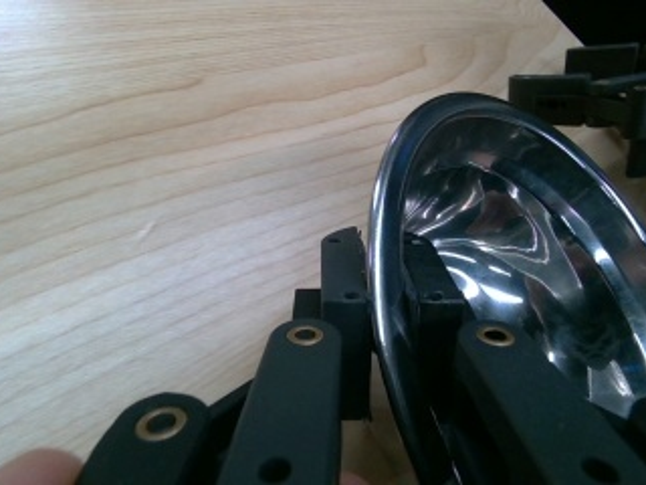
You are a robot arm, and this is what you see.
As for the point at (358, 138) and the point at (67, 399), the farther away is the point at (358, 138).
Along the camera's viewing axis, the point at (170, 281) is 4.8 inches out.
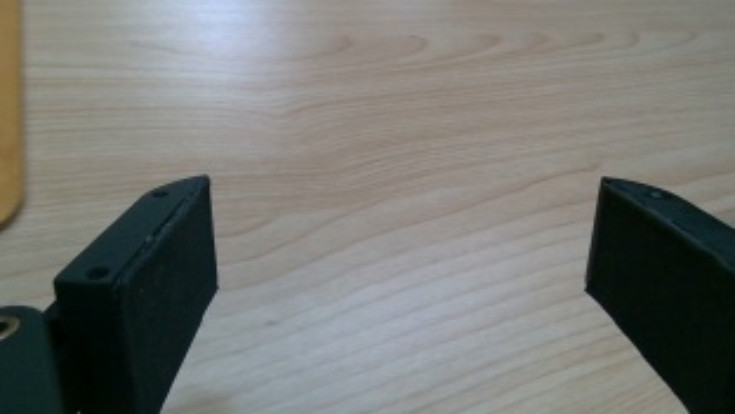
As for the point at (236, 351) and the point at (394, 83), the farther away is the point at (394, 83).
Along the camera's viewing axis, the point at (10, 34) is 7.3 inches out.
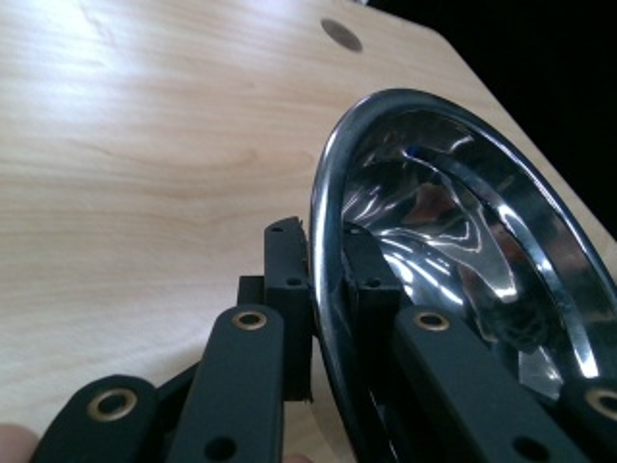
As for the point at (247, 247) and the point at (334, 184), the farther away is the point at (247, 247).
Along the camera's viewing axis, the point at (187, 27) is 10.9 inches out.
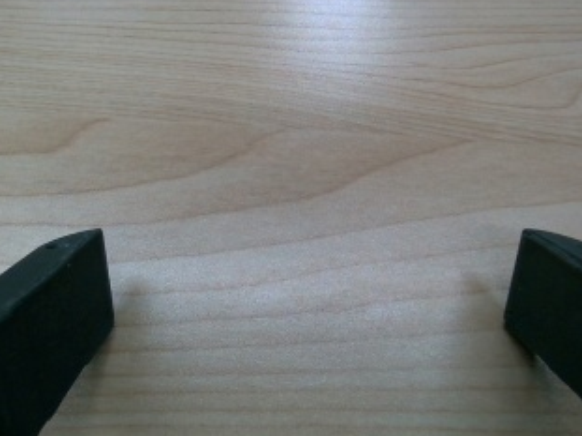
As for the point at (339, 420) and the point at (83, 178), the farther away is the point at (83, 178).
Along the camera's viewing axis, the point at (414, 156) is 4.6 inches out.
